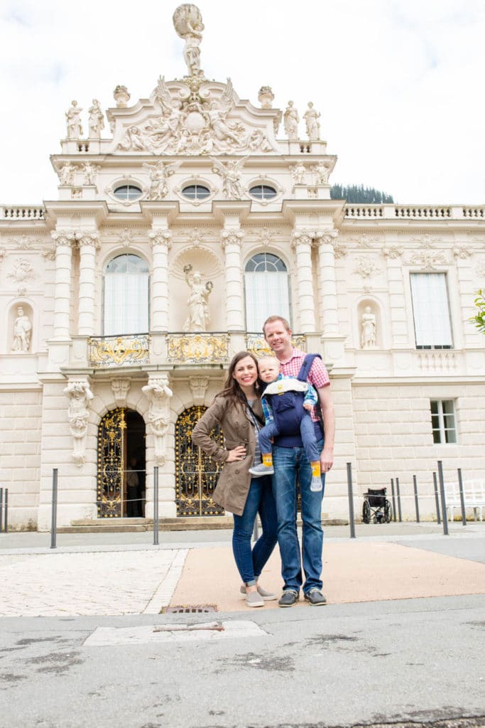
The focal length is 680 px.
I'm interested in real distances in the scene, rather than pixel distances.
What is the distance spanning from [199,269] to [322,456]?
19.1 m

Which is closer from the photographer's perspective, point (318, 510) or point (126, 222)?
point (318, 510)

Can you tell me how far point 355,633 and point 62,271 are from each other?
788 inches

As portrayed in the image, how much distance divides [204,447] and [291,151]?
20828mm

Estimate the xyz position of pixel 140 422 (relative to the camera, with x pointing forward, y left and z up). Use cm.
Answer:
(2889, 437, -250)

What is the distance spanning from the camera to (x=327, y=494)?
815 inches

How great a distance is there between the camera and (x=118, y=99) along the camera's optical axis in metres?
24.9

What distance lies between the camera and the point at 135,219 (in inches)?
903

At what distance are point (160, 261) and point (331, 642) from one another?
19.7m

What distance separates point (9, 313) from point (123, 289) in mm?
3920

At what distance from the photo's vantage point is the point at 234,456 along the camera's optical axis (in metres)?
5.30

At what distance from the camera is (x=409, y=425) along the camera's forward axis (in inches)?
897

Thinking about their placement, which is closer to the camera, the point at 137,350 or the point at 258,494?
the point at 258,494

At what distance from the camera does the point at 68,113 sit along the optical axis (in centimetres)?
2433

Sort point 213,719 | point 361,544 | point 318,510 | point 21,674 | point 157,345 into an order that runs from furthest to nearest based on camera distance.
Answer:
point 157,345
point 361,544
point 318,510
point 21,674
point 213,719

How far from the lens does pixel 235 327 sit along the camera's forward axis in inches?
856

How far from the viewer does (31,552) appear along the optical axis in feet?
36.2

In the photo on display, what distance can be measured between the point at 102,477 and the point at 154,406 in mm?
2696

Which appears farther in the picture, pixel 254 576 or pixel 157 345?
pixel 157 345

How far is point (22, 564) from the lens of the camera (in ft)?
30.1

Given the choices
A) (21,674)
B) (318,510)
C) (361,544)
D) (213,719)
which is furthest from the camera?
(361,544)

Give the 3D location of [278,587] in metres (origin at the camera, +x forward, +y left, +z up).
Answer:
(6.27, -0.34, -2.07)

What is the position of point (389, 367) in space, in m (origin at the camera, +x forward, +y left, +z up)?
(23.23, -5.05, -0.13)
